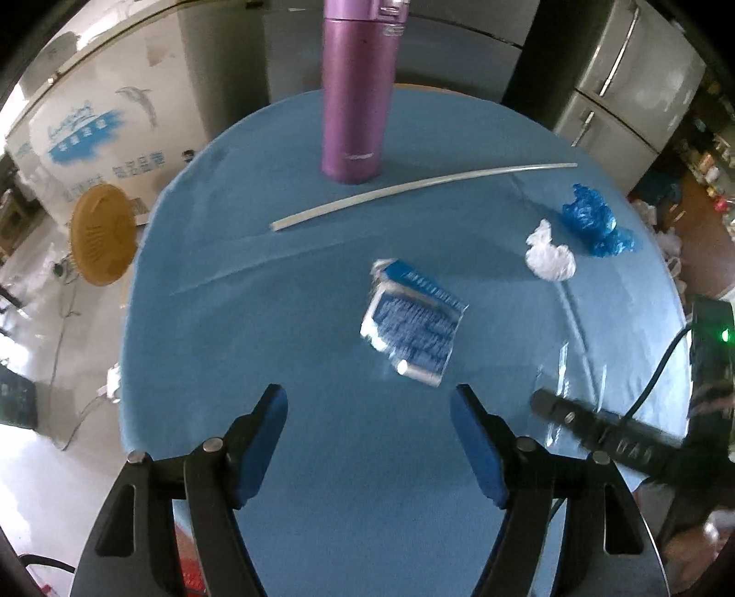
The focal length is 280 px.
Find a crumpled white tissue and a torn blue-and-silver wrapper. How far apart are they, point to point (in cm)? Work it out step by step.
Crumpled white tissue: at (549, 257), depth: about 22.7 cm
Torn blue-and-silver wrapper: at (414, 322), depth: about 19.4 cm
Difference in the image plane: about 15.5 cm
Depth difference = 22.7 - 19.4 = 3.3 cm
Distance = sqrt(difference in the image plane^2 + depth difference^2) = sqrt(15.5^2 + 3.3^2) = 15.8 cm
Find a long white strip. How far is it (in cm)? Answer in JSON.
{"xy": [413, 185], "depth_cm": 27.8}
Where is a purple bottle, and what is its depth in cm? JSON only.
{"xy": [356, 92], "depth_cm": 17.7}
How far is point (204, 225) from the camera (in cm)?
23.0
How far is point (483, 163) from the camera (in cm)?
32.1
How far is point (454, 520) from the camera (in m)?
0.154
